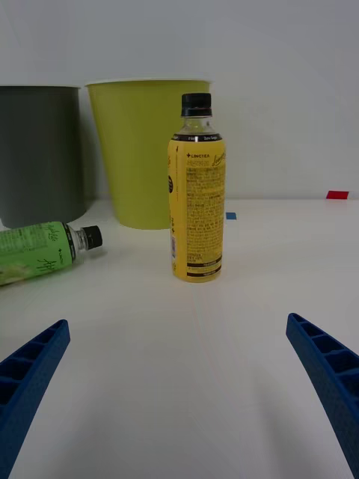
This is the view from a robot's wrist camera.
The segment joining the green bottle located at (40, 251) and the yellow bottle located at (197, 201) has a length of twenty centimetres.
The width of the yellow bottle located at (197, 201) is six centimetres.
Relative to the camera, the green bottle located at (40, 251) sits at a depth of thirty-five centimetres.
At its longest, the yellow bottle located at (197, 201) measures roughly twenty-one centimetres.
